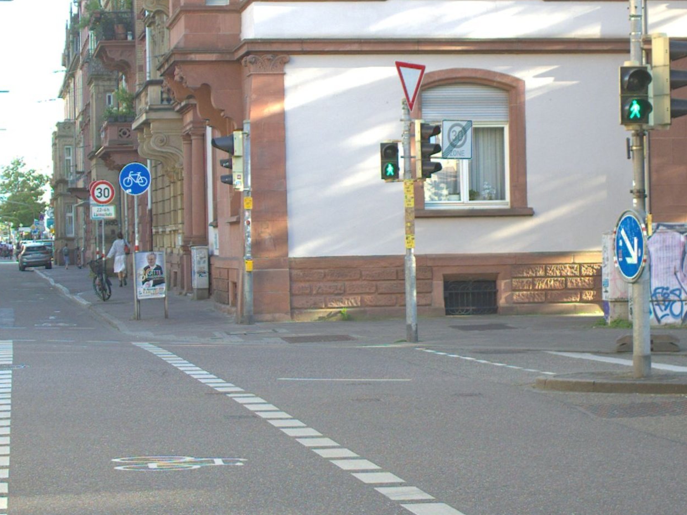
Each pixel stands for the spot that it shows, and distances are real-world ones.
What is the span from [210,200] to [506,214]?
1295cm

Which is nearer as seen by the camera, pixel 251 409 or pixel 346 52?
pixel 251 409

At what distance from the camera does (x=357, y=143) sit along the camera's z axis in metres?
33.2

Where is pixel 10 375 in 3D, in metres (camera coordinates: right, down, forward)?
(-3.65, 1.29, 20.70)

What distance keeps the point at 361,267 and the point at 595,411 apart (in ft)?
56.6

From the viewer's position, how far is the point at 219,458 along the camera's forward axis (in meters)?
12.9

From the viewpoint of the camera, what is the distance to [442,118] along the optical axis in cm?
3368

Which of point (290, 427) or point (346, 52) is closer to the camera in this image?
point (290, 427)

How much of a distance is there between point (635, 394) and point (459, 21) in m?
17.1

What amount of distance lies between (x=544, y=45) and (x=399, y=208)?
12.6 feet

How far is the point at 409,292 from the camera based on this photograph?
109 ft

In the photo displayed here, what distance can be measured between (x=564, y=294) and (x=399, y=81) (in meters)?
4.75

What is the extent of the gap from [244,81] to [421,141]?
11.6 feet

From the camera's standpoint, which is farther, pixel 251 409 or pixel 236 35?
pixel 236 35

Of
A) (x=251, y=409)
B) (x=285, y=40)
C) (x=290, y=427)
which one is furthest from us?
(x=285, y=40)

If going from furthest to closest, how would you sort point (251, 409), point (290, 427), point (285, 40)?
point (285, 40) > point (251, 409) > point (290, 427)

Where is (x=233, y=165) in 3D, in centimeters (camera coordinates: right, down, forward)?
(-222, -184, 3825)

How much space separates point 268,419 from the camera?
51.2 feet

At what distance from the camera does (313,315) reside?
3293 cm

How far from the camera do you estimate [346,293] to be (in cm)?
3306

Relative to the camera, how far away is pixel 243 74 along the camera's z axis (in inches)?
1356

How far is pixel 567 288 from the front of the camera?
111ft

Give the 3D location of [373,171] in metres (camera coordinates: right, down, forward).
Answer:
(0.54, -1.49, 33.22)
